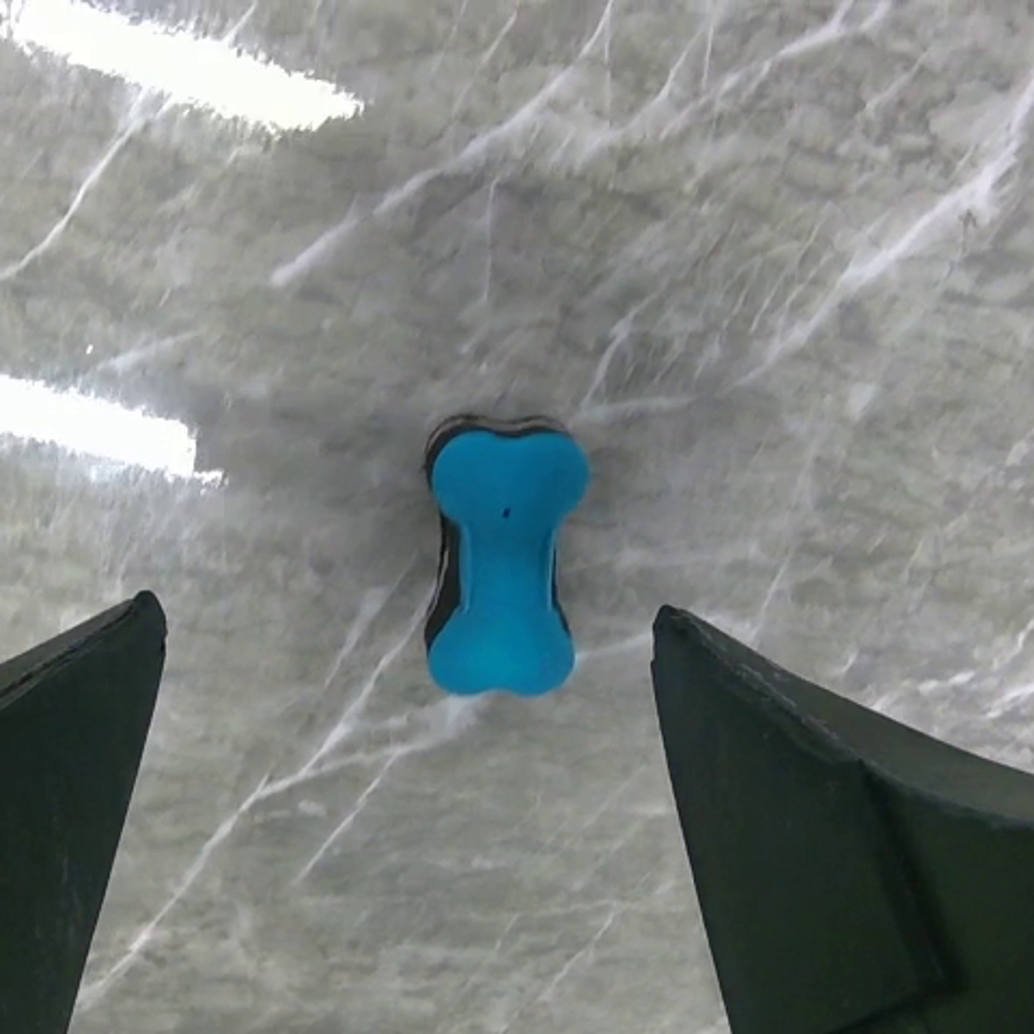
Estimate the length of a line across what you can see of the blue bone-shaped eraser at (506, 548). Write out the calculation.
Physical span ≈ 7.0 cm
Endpoints: (505, 688), (508, 421)
Span in pixels = sqrt((508 - 505)^2 + (688 - 421)^2) = 267 px
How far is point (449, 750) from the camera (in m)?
0.26
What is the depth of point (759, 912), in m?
0.10
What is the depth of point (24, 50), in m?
0.17
